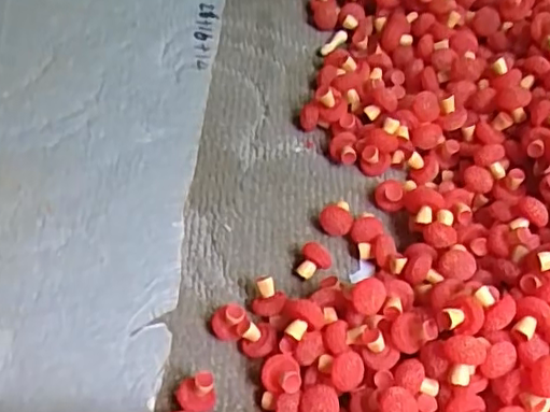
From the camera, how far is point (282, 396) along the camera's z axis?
0.361 meters

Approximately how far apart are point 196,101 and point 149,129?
0.045 m

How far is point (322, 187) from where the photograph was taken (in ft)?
1.527

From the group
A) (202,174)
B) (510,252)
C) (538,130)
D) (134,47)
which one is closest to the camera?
(510,252)

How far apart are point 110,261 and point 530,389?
266mm

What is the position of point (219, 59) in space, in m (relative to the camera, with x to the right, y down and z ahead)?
(-0.045, -0.119, 0.543)

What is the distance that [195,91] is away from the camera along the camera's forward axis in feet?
1.724

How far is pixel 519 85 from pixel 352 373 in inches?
9.19

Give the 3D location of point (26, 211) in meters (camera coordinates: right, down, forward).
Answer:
(-0.165, 0.004, 0.455)

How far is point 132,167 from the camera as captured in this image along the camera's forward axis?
47.5 cm

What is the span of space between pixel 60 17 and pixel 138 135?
0.499 ft

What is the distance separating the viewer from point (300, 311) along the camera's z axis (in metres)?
0.375

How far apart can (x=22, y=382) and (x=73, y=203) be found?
0.122m

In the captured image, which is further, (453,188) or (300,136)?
(300,136)

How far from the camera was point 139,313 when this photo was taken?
0.412m

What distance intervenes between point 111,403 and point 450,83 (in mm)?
313

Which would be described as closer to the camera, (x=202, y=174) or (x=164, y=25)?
(x=202, y=174)

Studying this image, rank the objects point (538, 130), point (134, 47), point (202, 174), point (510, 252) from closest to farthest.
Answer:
point (510, 252) < point (538, 130) < point (202, 174) < point (134, 47)

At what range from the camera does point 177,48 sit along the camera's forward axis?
0.548 m

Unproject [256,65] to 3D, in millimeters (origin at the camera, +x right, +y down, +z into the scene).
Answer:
(-14, -114, 535)

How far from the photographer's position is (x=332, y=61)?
1.698ft

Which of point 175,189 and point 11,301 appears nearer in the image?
point 11,301

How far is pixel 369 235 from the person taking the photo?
1.408ft
